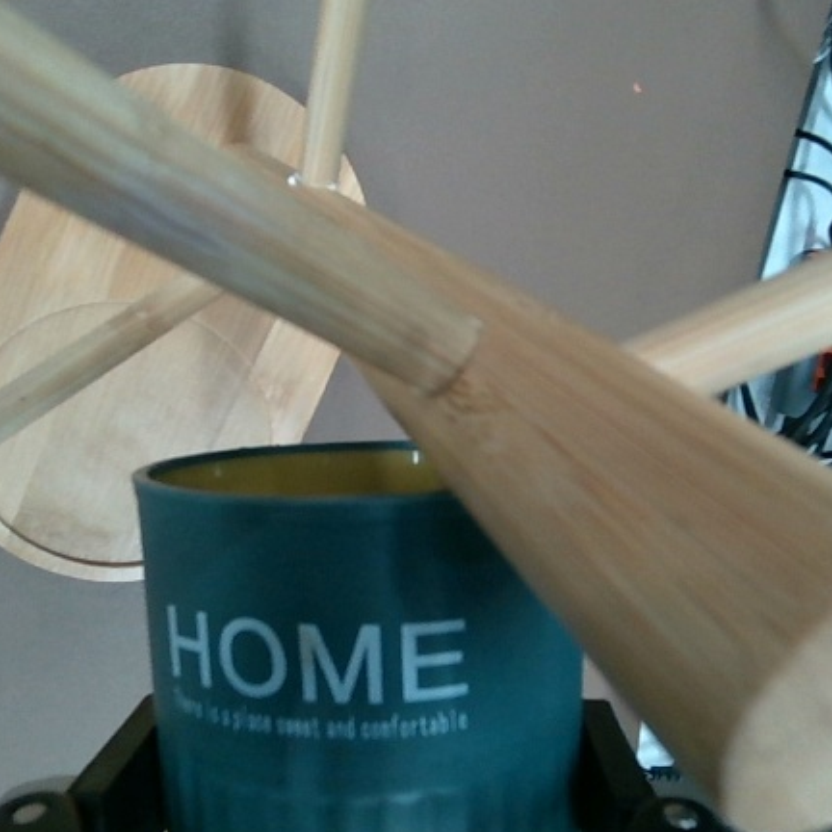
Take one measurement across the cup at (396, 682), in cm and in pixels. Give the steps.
Real size ~ 6.7 cm
Opposite edges: (154, 700), (580, 670)
Apparent size = sqrt((580 - 154)**2 + (700 - 670)**2) = 427 px
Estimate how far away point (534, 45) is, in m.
0.31
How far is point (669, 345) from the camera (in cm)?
7.9
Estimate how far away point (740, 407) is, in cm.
44.3
